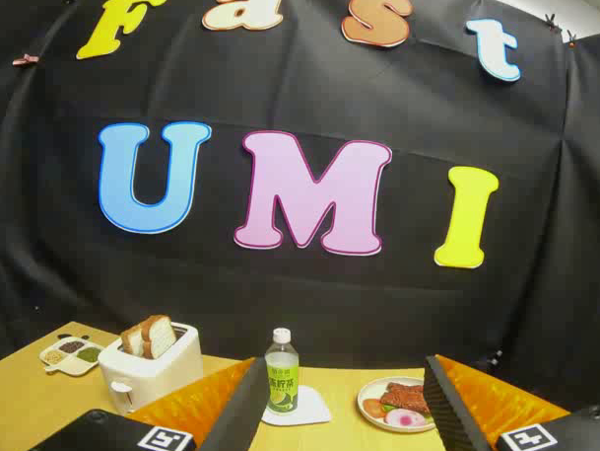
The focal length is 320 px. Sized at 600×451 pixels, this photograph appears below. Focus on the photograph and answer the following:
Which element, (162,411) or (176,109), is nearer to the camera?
(162,411)

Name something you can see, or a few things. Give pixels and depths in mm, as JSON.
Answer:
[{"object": "white toaster", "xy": [148, 373], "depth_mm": 394}, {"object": "round plate", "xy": [373, 392], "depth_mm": 578}, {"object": "green-labelled bottle", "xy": [282, 373], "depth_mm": 495}, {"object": "white coaster", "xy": [306, 411], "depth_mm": 516}]

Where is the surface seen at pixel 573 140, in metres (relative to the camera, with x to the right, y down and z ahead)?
(0.826, -0.315, 0.697)

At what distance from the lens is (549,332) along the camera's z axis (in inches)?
27.40

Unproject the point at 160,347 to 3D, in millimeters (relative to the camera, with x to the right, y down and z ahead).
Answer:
(-254, 239, 492)

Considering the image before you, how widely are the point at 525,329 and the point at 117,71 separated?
1524mm

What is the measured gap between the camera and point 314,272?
0.777 m

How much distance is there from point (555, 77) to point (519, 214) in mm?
573

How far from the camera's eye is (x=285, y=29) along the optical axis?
720 millimetres

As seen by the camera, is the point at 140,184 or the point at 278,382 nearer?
the point at 278,382

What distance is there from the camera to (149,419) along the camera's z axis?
0.081 m

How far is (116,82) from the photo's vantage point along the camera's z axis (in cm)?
73.5

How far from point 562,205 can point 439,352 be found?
0.622 m

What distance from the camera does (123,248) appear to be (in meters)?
0.777

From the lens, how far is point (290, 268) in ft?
2.550

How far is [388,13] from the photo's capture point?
706mm

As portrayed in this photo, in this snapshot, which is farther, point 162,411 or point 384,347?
point 384,347

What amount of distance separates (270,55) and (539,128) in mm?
804
